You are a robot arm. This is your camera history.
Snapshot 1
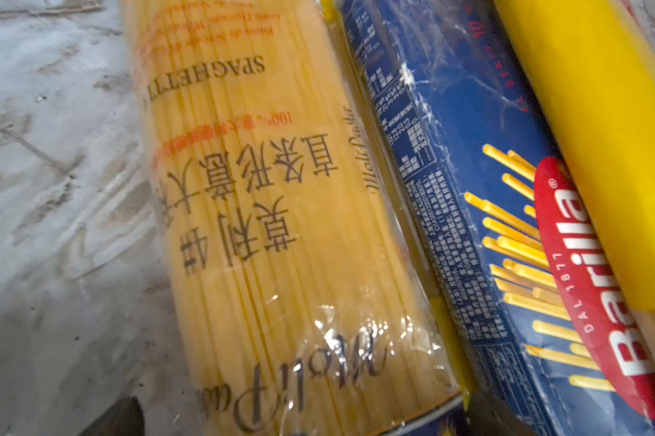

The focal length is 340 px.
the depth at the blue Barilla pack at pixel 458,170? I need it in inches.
4.6 inches
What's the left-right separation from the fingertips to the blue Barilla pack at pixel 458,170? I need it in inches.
2.1 inches to the right
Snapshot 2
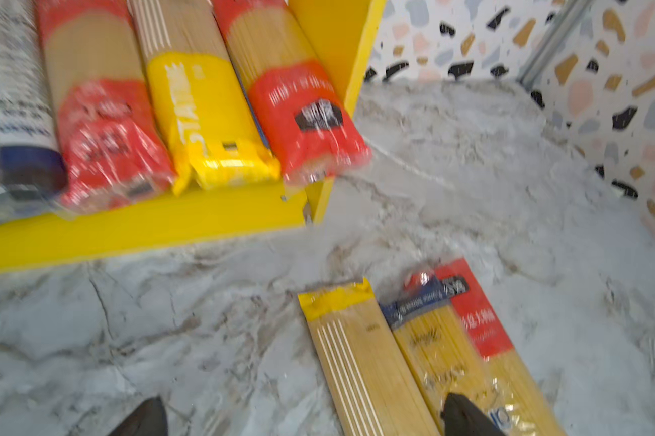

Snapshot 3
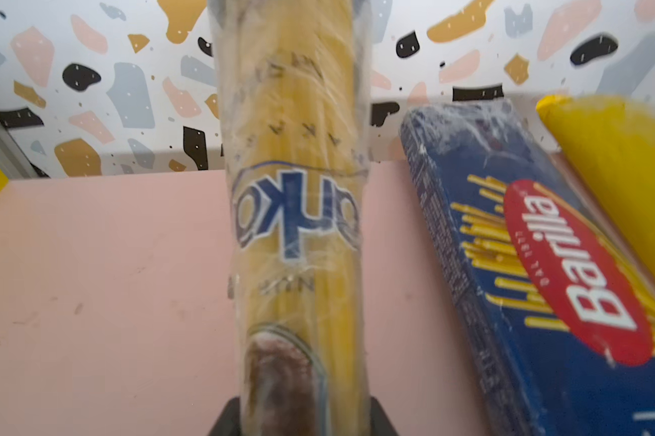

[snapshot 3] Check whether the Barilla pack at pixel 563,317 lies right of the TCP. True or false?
true
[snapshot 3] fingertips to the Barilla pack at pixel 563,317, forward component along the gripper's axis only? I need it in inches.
1.1 inches
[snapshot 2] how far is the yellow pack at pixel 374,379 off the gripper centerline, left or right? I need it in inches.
2.6 inches to the right
